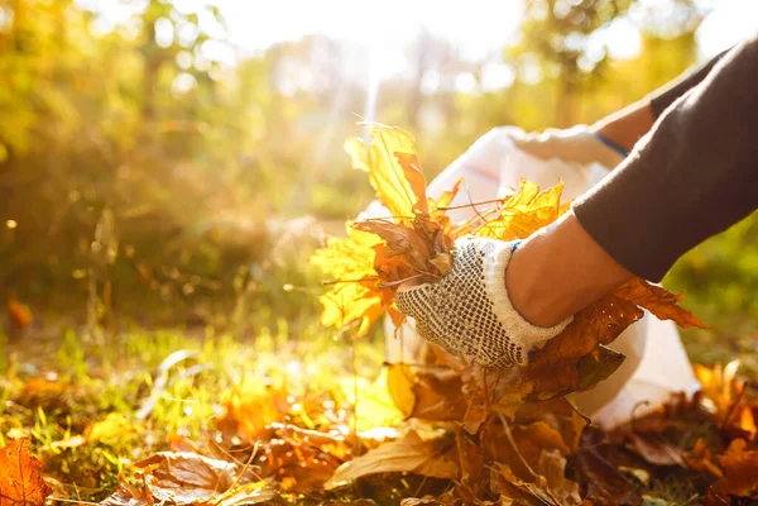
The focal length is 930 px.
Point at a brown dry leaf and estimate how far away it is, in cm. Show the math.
Pixel: (402, 459)
Endpoints: (324, 485), (455, 452)
Size in the image = sqrt((455 - 324)**2 + (485 - 452)**2) = 135 px
Actual size ~ 12.5 cm
Distance = focal length * actual size / size in the image = 930 * 12.5 / 135 = 86.1 cm
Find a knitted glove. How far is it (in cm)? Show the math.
Pixel: (475, 308)
Endpoints: (403, 285), (529, 349)
Size in the image = sqrt((529 - 403)**2 + (349 - 285)**2) = 141 px
Actual size ~ 11.5 cm
Distance = focal length * actual size / size in the image = 930 * 11.5 / 141 = 75.9 cm
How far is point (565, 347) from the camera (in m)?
0.77
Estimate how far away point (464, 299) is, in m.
0.75
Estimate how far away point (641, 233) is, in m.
0.70
